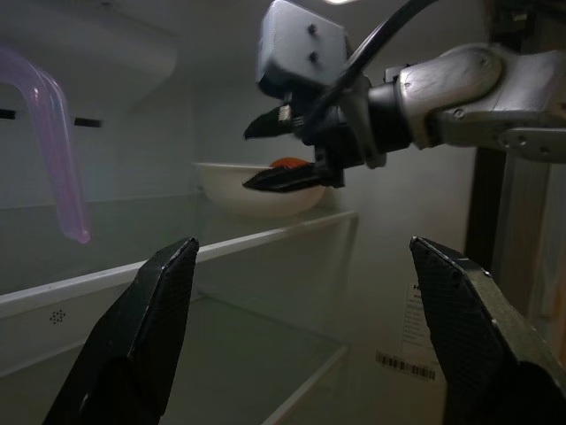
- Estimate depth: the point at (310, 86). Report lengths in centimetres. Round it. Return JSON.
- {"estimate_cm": 20}
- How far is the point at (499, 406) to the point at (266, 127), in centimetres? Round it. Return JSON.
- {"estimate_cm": 24}
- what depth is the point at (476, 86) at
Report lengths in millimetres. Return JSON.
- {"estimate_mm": 209}
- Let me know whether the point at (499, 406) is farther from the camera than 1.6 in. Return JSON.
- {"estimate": true}
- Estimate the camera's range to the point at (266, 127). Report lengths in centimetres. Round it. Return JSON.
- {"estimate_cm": 28}
